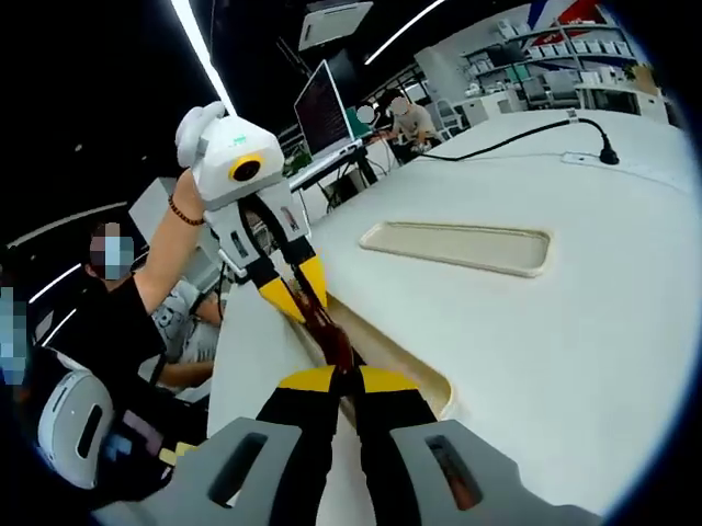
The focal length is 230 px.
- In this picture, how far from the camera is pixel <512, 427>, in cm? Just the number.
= 7.0
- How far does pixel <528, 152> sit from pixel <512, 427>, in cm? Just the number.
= 43.8
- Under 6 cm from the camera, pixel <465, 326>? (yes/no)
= No.
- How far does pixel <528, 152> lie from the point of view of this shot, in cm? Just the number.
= 29.2
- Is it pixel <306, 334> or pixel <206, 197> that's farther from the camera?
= pixel <306, 334>
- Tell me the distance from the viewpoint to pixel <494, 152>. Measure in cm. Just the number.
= 37.1
